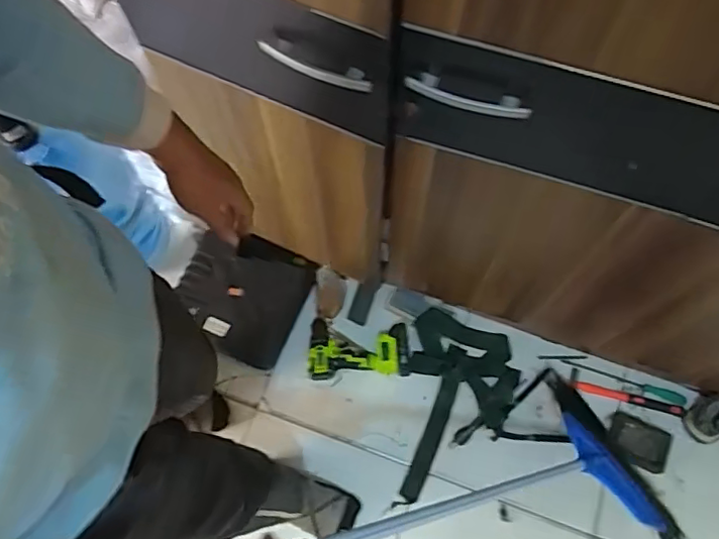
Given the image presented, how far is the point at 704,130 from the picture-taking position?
596 millimetres

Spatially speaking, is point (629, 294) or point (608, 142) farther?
point (629, 294)

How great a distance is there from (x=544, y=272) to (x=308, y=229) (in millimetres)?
468

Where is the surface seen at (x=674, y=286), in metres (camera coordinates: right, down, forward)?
(0.516, 0.028, 0.925)

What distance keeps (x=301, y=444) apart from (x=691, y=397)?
2.966 ft

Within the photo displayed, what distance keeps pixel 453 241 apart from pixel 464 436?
0.481m

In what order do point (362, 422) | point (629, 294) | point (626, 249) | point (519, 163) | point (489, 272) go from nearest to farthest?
point (519, 163) < point (626, 249) < point (629, 294) < point (489, 272) < point (362, 422)

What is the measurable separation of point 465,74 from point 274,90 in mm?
275

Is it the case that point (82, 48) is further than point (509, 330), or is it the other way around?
point (509, 330)

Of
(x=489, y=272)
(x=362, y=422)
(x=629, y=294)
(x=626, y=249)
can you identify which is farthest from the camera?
(x=362, y=422)

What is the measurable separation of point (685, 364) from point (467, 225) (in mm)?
568

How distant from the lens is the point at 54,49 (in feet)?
1.365

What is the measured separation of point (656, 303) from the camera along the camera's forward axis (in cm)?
98.3

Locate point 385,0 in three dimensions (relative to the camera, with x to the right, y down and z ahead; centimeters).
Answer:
(2.9, -29.9, 63.8)

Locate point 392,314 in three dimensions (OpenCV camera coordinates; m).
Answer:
(0.081, 0.110, 1.397)

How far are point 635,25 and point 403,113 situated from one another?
0.923 ft

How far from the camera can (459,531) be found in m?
1.229

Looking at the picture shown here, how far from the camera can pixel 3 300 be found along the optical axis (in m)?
0.275

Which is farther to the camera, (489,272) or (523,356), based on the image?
(523,356)

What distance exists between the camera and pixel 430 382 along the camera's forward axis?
1.336m

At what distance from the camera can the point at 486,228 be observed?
101.0cm

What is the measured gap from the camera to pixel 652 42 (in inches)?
25.14

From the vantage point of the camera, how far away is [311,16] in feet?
2.070
